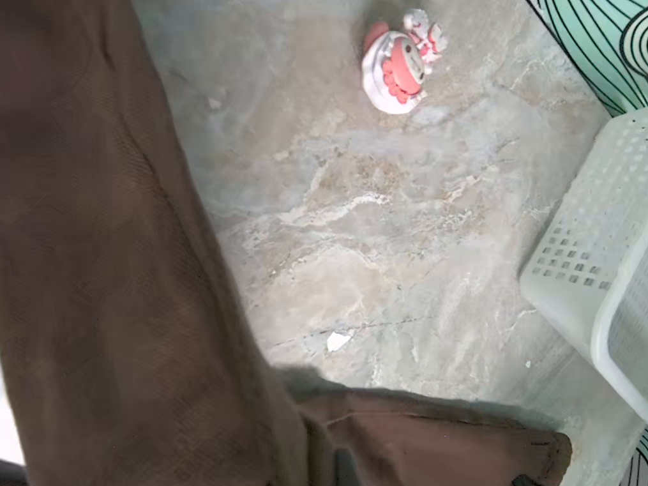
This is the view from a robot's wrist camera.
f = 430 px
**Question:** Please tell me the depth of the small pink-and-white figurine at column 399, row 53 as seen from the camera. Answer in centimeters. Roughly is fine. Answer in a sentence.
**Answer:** In camera coordinates, the small pink-and-white figurine at column 399, row 53 has a depth of 27 cm.

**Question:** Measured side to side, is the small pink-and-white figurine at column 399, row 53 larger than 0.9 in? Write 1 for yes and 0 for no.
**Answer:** 1

